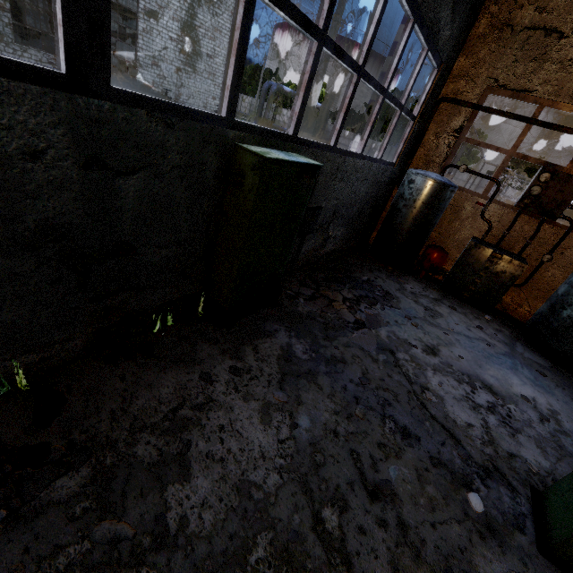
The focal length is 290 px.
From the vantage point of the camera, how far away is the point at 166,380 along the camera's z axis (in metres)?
3.30

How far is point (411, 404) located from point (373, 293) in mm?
3168

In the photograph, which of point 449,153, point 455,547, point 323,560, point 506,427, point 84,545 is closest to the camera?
point 84,545

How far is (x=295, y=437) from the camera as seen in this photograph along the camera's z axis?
3195 mm

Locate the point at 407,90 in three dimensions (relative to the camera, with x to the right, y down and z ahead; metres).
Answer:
(2.72, -4.39, 6.43)

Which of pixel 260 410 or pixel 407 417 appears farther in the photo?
pixel 407 417

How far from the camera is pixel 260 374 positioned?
3795 millimetres

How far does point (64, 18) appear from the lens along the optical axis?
180cm

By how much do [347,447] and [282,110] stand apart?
52.4 m

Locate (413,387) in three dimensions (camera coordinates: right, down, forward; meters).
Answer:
(1.99, 1.58, 4.50)

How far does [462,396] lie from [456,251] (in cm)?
561

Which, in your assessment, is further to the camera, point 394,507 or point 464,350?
point 464,350

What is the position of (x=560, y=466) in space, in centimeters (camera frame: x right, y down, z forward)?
(385, 253, 404)

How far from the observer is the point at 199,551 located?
2.18 metres

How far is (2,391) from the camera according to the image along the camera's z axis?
2670 millimetres

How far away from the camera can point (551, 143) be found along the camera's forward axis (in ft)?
243

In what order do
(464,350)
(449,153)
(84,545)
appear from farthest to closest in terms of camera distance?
(449,153) > (464,350) > (84,545)

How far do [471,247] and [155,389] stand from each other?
26.9 ft

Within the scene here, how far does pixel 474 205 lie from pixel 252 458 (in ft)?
29.3

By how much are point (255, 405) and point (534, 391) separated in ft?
18.0

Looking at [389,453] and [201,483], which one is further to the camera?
[389,453]

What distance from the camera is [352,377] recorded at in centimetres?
427

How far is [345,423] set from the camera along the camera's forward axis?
3.54 m
